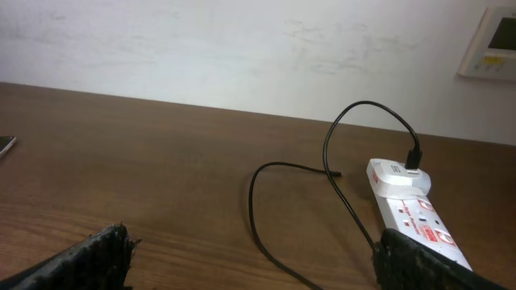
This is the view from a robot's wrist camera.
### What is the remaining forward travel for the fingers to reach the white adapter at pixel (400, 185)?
About 21.4 centimetres

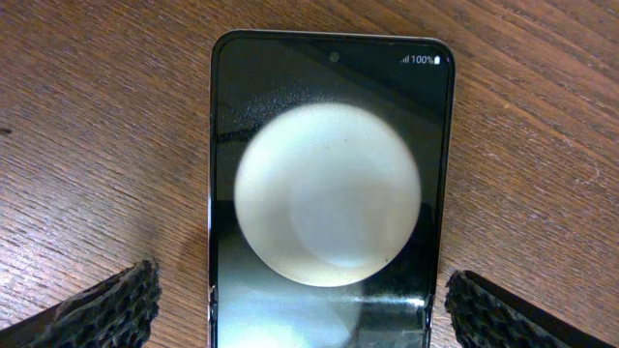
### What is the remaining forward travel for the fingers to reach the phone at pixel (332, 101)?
About 2.8 centimetres

